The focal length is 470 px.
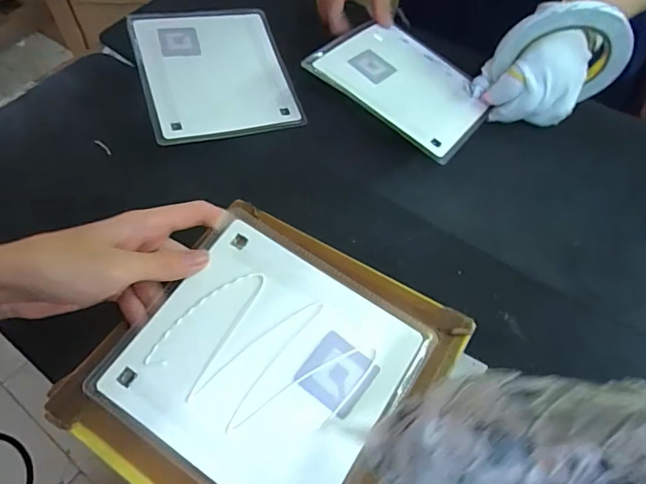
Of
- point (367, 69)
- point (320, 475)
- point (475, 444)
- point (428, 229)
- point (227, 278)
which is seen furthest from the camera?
point (367, 69)

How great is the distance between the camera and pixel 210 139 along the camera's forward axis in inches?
18.69

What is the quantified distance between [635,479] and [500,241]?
31.1 cm

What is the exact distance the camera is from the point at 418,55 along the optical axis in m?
0.514

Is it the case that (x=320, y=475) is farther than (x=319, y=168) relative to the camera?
No

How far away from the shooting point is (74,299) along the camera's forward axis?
11.11 inches

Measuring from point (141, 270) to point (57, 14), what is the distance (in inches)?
29.28

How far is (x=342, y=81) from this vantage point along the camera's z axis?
1.523ft

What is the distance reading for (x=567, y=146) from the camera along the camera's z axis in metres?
0.464

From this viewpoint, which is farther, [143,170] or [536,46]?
[143,170]

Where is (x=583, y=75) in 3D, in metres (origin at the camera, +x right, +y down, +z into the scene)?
(0.246, -0.158, 0.444)

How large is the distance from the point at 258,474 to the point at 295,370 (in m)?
0.063

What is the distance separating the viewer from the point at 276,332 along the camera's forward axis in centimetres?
31.0

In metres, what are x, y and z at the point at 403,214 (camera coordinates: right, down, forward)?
(0.076, -0.026, 0.449)

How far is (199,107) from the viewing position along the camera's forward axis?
47.5 cm

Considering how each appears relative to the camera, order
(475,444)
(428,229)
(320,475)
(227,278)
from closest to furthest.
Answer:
(475,444) < (320,475) < (227,278) < (428,229)

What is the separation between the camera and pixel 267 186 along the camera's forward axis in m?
0.489

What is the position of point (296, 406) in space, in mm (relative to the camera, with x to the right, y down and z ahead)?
(-16, 102, 290)

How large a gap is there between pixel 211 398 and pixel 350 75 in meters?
0.333

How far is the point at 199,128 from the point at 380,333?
0.281 metres

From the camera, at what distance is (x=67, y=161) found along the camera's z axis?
20.04 inches

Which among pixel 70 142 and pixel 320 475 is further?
pixel 70 142

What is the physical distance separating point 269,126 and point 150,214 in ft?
0.697
